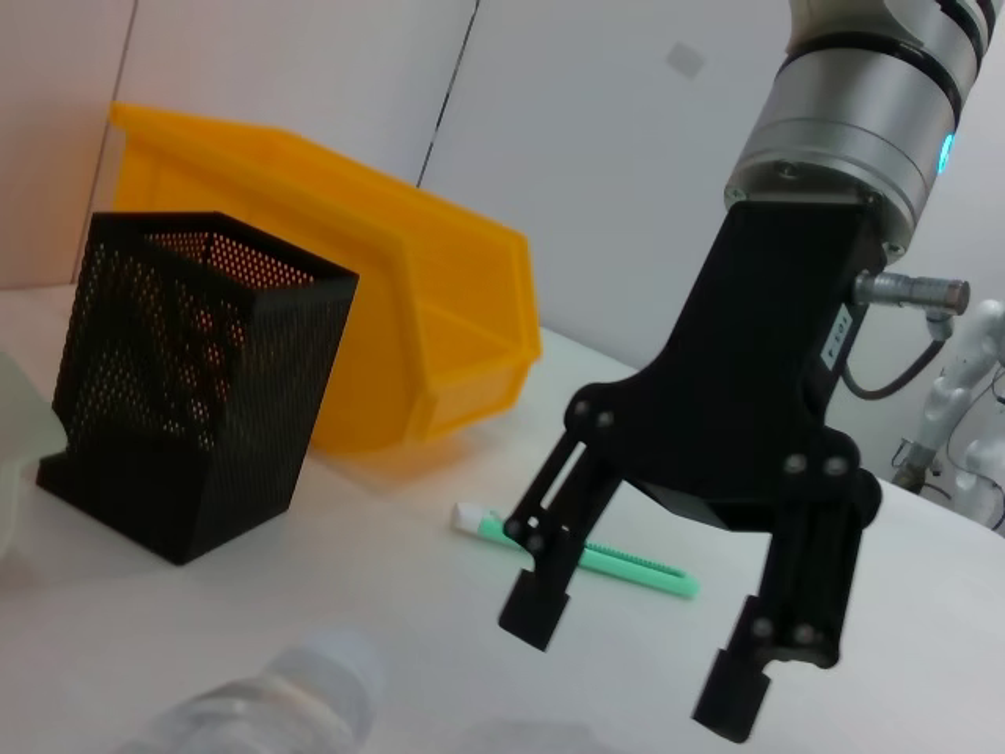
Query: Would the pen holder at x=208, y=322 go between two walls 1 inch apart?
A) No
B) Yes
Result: A
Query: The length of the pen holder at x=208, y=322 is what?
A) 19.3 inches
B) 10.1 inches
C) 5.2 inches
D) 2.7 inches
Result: C
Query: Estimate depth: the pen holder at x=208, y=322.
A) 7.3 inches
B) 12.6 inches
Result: B
